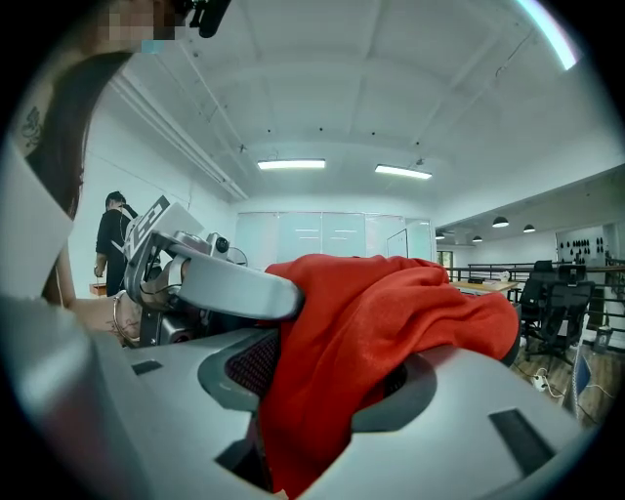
Between pixel (312, 142) and pixel (307, 190), the one more in the foreground is pixel (312, 142).
Looking at pixel (360, 121) and pixel (334, 186), the camera sits closer to pixel (360, 121).
Between pixel (298, 159) and pixel (339, 238), the object deeper in the scene is pixel (339, 238).
Seen from the camera, pixel (378, 210) lies at a depth of 12 ft.
The distance separating pixel (378, 210) and pixel (312, 142) is roughly 8 ft.
